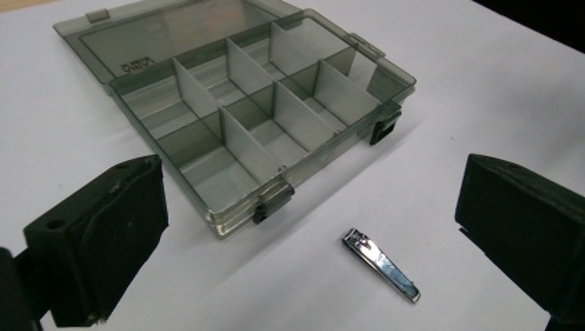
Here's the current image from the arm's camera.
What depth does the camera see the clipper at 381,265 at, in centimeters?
18.9 centimeters

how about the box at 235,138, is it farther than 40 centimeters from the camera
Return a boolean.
False

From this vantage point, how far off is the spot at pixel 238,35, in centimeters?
25.5 centimeters

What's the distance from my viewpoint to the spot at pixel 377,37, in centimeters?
35.0 centimeters

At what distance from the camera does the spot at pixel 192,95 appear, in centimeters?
23.1 centimeters

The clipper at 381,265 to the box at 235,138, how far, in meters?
0.128 meters

